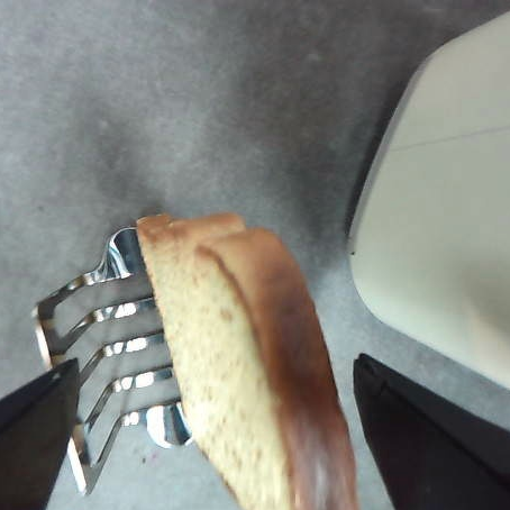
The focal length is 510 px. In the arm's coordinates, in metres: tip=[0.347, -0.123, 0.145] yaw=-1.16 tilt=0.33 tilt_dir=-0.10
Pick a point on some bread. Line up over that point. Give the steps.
Bread: pixel (244, 334)
Spot straight below the gripper: (199, 341)
Offset right in the image ≈ 0.007 m
Offset up in the image ≈ 0.010 m
Image right, in the arm's axes = (cos(yaw), sin(yaw)) = (cos(-1.16), sin(-1.16)) = (0.399, -0.917)
Image up, in the arm's axes = (-sin(yaw), cos(yaw)) = (0.917, 0.399)
Move = offset right * image right + offset up * image up = 0.007 * (0.399, -0.917) + 0.010 * (0.917, 0.399) = (0.012, -0.002) m
Target = tip + move = (0.347, -0.123) + (0.012, -0.002) = (0.359, -0.125) m
Distance to move = sqrt(0.012^2 + (-0.002)^2) = 0.012 m
Lined up to begin with (within 0.02 m)? 0.012 < 0.02, so yes
